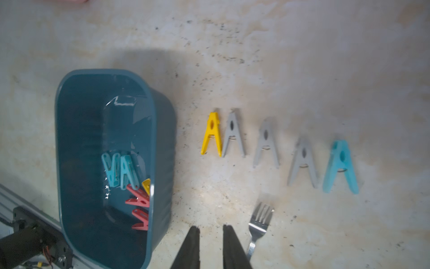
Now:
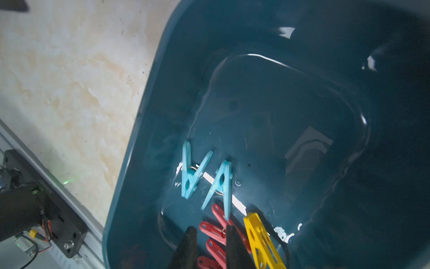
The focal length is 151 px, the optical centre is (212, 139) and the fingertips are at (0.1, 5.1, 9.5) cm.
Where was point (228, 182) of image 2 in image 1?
[128, 166]
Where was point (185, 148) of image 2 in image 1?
[103, 157]
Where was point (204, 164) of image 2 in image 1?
[114, 162]
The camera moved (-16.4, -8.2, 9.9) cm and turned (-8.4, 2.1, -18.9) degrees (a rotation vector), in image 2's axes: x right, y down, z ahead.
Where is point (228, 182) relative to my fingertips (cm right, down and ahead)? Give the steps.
In image 1: (128, 166)
Lens distortion: small
Without the rotation = (128, 166) rotated by (8.4, -2.1, 18.9) degrees = (120, 114)
Parallax in x = 120 − 228 = -108 px
Pixels from centre = 120 − 212 = -92 px
Depth = (focal length × move right − pixels from centre × move ahead) / parallax = (151 × (-16.4) − (-92) × 9.9) / (-108) = (-2476.4 − (-910.8)) / (-108) = -1565.6 / (-108) = 14.5 cm
Right of the camera ≈ 1.6 cm
Down from the camera ≈ 3.8 cm
Offset = (right, down, depth) − fingertips = (1.6, 3.8, 14.5) − (0.1, 5.1, 9.5) = (1.5, -1.3, 5.0) cm
Between the fingers? no
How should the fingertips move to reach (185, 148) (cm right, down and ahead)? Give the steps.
In image 1: (103, 157)
Lens distortion: small
Without the rotation = (103, 157) rotated by (8.4, -2.1, 18.9) degrees = (97, 97)
Parallax in x = 97 − 185 = -88 px
Pixels from centre = 97 − 212 = -115 px
Depth = (focal length × move right − pixels from centre × move ahead) / parallax = (151 × (-16.4) − (-115) × 9.9) / (-88) = (-2476.4 − (-1138.5)) / (-88) = -1337.9 / (-88) = 15.2 cm
Right of the camera = (x − centre x) × depth / focal length = (185 − 212) × 15.2 / 151 = -2.7 cm
Down from the camera = (y − centre y) × depth / focal length = (148 − 139) × 15.2 / 151 = 0.9 cm
Offset = (right, down, depth) − fingertips = (-2.7, 0.9, 15.2) − (0.1, 5.1, 9.5) = (-2.8, -4.2, 5.7) cm
Between the fingers? no
